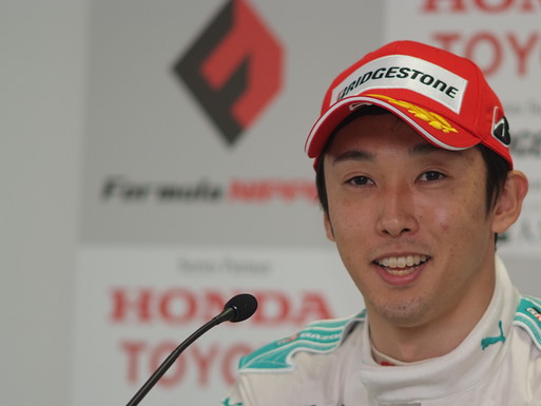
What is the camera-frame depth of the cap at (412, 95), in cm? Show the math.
Edge pixels: (307, 136), (510, 140)
Actual size across the view ≈ 17.6 cm
Apparent size = √((510 - 307)² + (140 - 136)²) = 203 px
Focal length ≈ 5650 px
Depth = focal length · actual size / apparent size = 5650 · 17.6 / 203 = 489.9 cm
